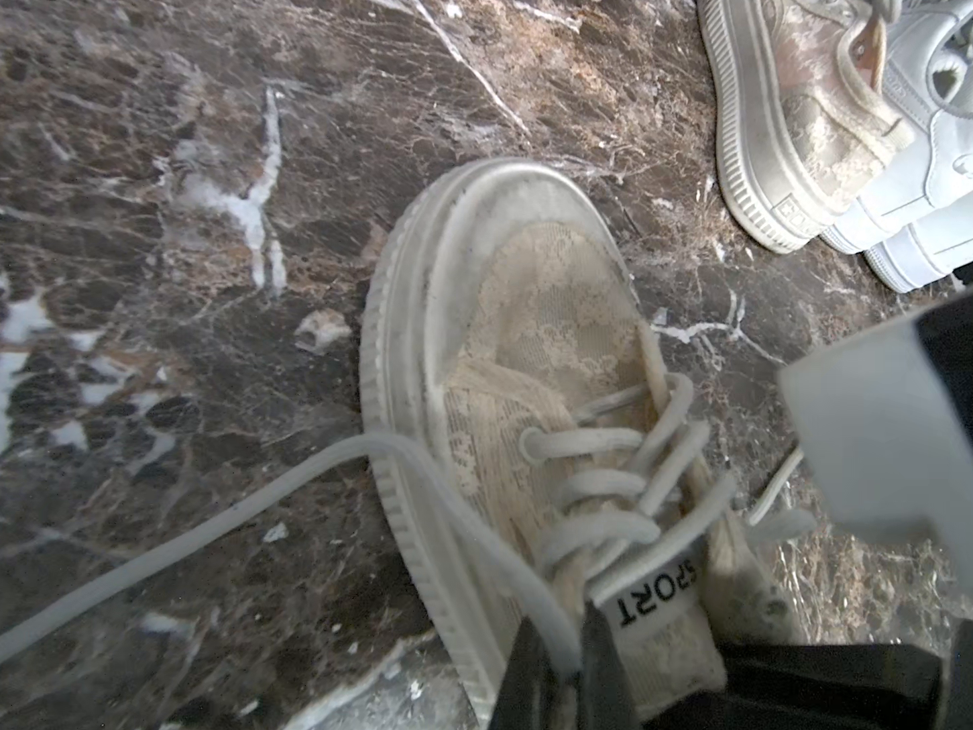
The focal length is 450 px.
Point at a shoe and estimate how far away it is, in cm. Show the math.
Location: (811, 131)
Edge pixels: (717, 121), (891, 107)
Span in pixels = √((891 − 717)² + (121 − 107)²) = 175 px
True span ≈ 9.7 cm
Depth = focal length × true span ÷ span in pixels = 450 × 9.7 ÷ 175 = 24.9 cm
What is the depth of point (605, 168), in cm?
23.9
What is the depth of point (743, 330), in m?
0.266
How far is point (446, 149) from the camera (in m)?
0.190
